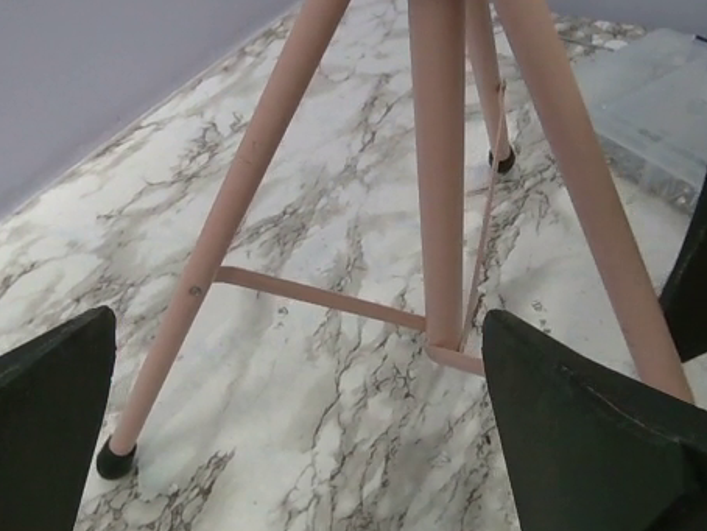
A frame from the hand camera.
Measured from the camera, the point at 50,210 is 53 cm away.
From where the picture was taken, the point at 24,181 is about 54 cm away.
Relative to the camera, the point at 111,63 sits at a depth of 58 cm.
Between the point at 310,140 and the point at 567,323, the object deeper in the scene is the point at 310,140.
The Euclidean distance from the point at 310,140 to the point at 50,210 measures 24 cm.
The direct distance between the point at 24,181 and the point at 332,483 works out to 41 cm.
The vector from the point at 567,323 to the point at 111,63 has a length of 48 cm.
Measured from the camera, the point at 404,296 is 41 cm away.
